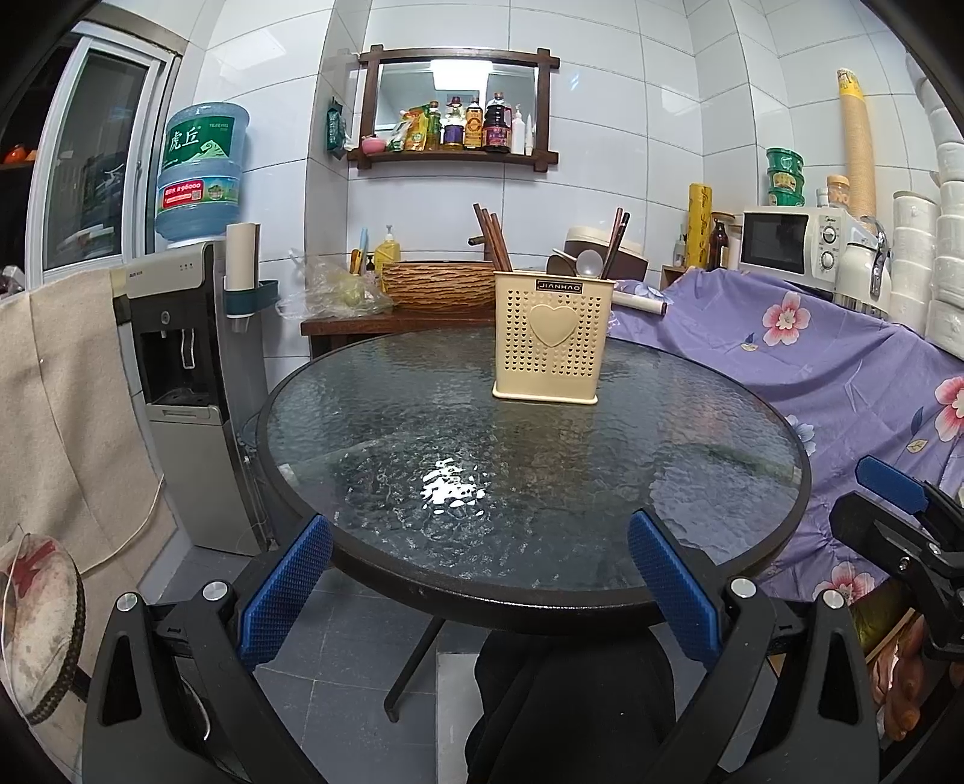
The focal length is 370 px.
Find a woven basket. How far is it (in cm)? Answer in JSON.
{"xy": [413, 284], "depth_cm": 95.7}
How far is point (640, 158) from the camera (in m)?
1.169
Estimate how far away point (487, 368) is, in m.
0.578
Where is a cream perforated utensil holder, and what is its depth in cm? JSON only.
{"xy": [550, 319], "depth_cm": 41.6}
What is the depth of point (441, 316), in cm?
96.9
